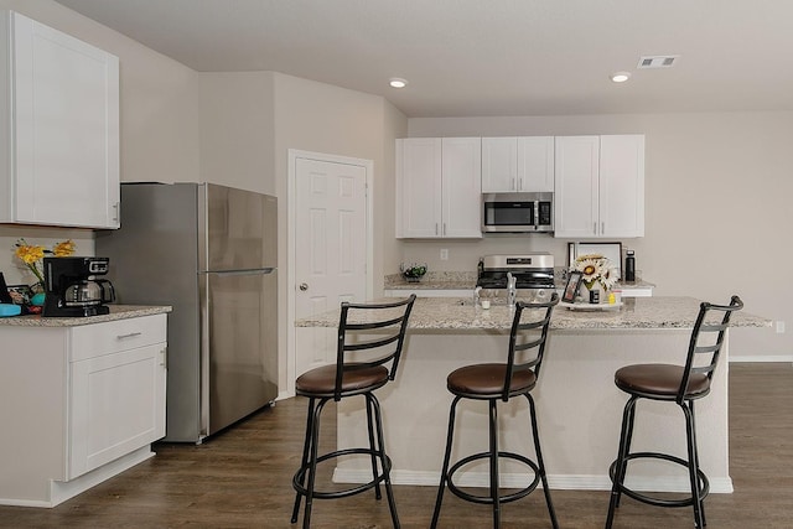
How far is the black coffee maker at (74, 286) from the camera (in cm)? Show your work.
Endpoints: (44, 288), (114, 288)
Real size: about 34.3 cm
Size in the image = 114 - 44 = 70 px
Focal length: about 570 px
Distance = focal length * real size / size in the image = 570 * 34.3 / 70 = 279.3 cm
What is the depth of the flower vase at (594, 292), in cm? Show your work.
Endpoints: (580, 291), (609, 291)
Real size: about 14.4 cm
Size in the image = 609 - 580 = 29 px
Distance = focal length * real size / size in the image = 570 * 14.4 / 29 = 283.0 cm
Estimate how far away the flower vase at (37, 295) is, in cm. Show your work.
Endpoints: (37, 282), (37, 306)
Real size: about 12.6 cm
Size in the image = 306 - 282 = 24 px
Distance = focal length * real size / size in the image = 570 * 12.6 / 24 = 299.2 cm
